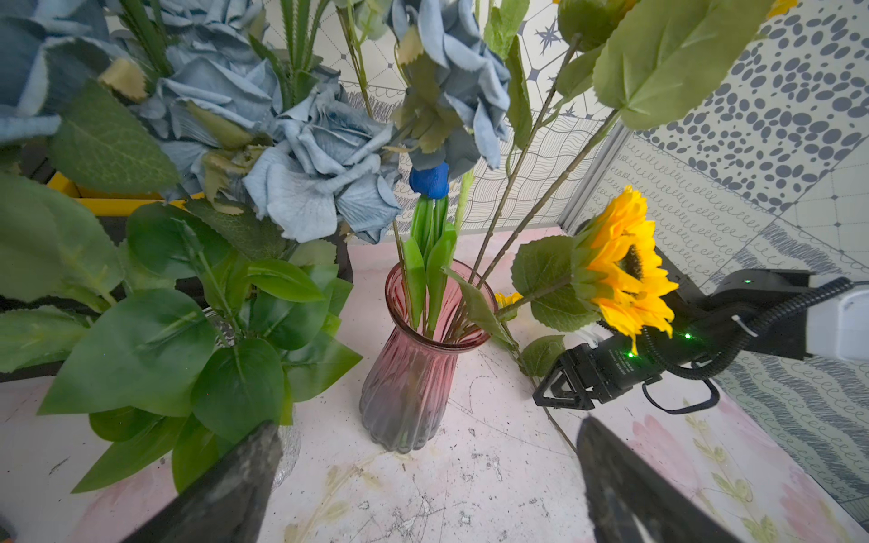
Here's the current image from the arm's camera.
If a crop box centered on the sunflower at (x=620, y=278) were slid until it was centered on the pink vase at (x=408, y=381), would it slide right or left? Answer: Left
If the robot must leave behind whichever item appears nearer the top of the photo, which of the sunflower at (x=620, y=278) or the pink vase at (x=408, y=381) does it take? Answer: The pink vase
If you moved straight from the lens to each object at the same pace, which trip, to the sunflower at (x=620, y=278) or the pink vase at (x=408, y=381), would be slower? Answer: The pink vase
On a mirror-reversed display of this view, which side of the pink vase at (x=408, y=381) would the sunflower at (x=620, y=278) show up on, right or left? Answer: Left
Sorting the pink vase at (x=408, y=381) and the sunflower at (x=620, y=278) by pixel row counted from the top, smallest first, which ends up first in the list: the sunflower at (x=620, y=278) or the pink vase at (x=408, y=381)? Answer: The sunflower
